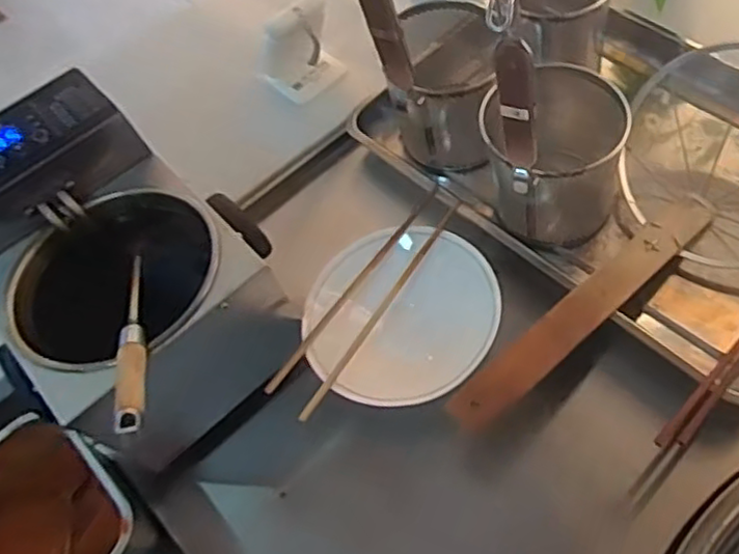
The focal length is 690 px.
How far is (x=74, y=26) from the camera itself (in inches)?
81.61

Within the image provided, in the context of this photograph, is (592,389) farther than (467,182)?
No

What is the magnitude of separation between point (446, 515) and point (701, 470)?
27.1 cm

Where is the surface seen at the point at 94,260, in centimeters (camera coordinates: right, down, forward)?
(-23.1, -1.9, 67.4)

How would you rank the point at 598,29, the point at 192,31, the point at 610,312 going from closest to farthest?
the point at 610,312 → the point at 598,29 → the point at 192,31

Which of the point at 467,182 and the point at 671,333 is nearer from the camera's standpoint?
the point at 671,333

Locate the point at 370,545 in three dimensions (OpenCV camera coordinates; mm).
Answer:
(10, 259, 717)

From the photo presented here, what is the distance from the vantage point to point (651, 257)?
67.5 cm

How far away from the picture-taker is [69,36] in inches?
81.72

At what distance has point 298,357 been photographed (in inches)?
26.88

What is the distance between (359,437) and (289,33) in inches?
18.20

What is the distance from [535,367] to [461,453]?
161mm

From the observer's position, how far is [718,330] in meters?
0.66

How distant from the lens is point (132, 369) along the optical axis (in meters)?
0.56

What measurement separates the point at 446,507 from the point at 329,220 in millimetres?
385

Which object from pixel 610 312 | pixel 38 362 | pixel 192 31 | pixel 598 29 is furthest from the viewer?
pixel 192 31

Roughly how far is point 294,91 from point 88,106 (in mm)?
300

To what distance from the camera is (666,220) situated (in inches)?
27.60

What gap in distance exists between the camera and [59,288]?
66.8 cm

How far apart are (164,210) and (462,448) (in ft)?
1.23

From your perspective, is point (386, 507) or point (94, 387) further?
point (386, 507)

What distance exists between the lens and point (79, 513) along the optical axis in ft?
2.20

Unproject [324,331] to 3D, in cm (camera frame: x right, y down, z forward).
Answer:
(-3.6, 5.0, 69.7)
